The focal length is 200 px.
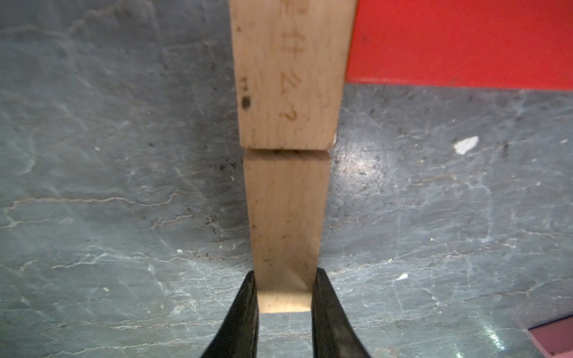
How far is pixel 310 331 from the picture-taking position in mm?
134

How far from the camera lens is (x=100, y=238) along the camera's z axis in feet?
0.284

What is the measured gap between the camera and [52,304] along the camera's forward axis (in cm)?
11.0

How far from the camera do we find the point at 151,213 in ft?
0.265

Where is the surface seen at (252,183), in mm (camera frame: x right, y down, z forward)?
(-10, 3, 59)

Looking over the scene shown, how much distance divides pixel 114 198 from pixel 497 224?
16.3cm

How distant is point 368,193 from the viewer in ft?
0.261

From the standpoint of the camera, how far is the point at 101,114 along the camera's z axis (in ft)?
0.202

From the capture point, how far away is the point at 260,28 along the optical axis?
0.041 meters

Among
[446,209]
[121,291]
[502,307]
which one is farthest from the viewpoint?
[502,307]

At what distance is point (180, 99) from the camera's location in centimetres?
6.0

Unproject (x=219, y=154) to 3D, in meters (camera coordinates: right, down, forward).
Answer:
(-0.023, -0.006, 0.069)

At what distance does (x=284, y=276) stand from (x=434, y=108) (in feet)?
0.253

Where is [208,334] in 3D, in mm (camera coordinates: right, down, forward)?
(-50, 100, 131)

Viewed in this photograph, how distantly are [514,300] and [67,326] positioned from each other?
0.274 meters

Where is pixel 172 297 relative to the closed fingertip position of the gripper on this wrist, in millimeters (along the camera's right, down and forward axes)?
(-62, 15, 15)

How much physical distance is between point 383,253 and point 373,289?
0.029 m

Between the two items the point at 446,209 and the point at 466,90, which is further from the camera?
the point at 446,209

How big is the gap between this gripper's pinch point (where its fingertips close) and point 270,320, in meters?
0.049

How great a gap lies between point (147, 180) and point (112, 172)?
0.012 metres

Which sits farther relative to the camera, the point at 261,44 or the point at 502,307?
the point at 502,307

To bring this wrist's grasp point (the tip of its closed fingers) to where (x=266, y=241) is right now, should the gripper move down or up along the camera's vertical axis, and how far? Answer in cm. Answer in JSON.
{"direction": "up", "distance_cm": 2.8}

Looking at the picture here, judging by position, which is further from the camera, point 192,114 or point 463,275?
point 463,275

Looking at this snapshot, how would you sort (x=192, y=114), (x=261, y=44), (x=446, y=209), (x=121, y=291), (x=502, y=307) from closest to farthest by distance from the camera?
1. (x=261, y=44)
2. (x=192, y=114)
3. (x=446, y=209)
4. (x=121, y=291)
5. (x=502, y=307)

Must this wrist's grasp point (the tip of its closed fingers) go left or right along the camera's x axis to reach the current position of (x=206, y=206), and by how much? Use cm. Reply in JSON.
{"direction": "left", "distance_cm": 3.2}

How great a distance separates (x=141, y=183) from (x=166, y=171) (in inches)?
0.45

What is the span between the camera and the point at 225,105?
0.061 m
